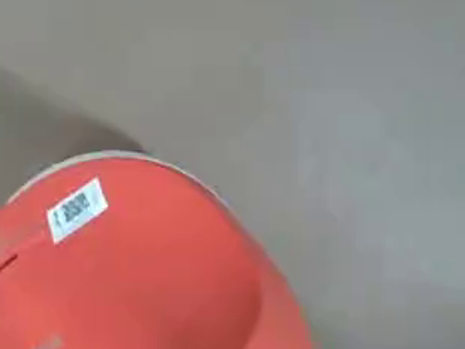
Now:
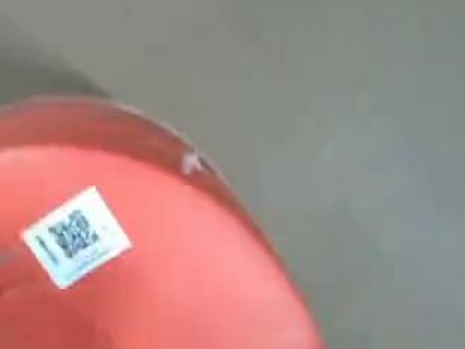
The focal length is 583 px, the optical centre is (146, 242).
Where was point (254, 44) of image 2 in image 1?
[240, 87]
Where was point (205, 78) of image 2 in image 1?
[202, 116]
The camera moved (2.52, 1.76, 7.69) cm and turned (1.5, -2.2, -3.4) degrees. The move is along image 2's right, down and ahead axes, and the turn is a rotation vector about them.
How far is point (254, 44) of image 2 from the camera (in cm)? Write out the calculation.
In image 1: (240, 87)
Lens distortion: small
With the camera's turn undone = (240, 87) rotated by (-1.5, 2.2, 3.4) degrees = (271, 109)
Parallax in y = 109 - 44 = 65 px
Pixels from centre = 109 - 242 = -133 px
Depth = (focal length × move down - pixels from centre × move ahead) / parallax = (583 × 1.76 - (-133) × 7.69) / 65 = (1026.08 - (-1022.77)) / 65 = 2048.85 / 65 = 31.5 cm
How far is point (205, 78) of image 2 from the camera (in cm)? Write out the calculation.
In image 1: (202, 116)
Lens distortion: small
With the camera's turn undone = (202, 116) rotated by (-1.5, 2.2, 3.4) degrees = (231, 136)
Parallax in y = 136 - 78 = 58 px
Pixels from centre = 136 - 242 = -106 px
Depth = (focal length × move down - pixels from centre × move ahead) / parallax = (583 × 1.76 - (-106) × 7.69) / 58 = (1026.08 - (-815.14)) / 58 = 1841.22 / 58 = 31.7 cm
